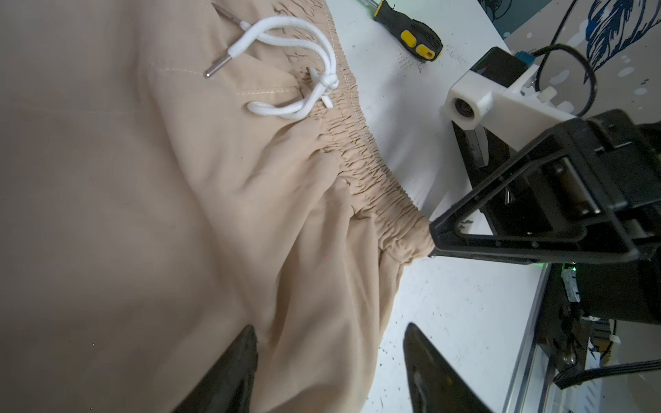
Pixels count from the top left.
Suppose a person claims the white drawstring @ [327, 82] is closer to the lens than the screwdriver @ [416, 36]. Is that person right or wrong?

right

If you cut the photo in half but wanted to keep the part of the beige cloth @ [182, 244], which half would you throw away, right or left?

right

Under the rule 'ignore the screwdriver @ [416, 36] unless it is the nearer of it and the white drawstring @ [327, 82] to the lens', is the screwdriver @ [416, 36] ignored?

yes

